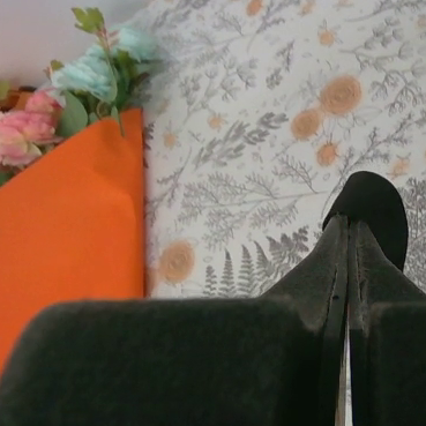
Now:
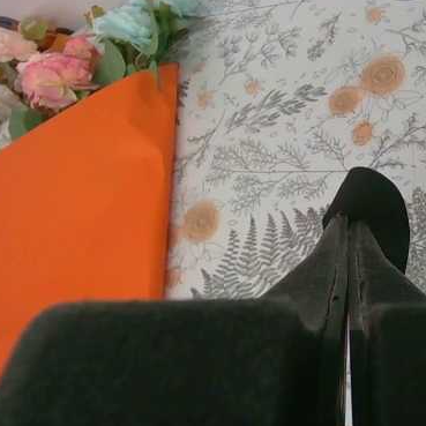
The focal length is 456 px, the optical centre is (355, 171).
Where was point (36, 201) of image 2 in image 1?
[6, 261]
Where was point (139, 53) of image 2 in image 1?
[99, 101]
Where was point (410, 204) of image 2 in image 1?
hidden
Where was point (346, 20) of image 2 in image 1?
[301, 46]
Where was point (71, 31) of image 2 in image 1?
[33, 88]
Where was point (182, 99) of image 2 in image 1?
[149, 142]
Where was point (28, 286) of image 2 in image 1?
[3, 351]
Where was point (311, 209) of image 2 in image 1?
[284, 235]
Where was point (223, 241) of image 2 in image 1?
[200, 279]
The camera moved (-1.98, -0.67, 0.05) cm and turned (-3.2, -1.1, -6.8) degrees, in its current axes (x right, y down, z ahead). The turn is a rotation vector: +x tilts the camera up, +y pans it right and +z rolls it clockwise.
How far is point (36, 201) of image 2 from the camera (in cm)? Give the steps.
Match in image 1: (6, 261)
Lens distortion: too large to triangulate
Depth ≈ 43.2 cm
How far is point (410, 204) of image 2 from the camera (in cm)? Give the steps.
Match in image 1: hidden, so can't triangulate
Depth ≈ 35.8 cm
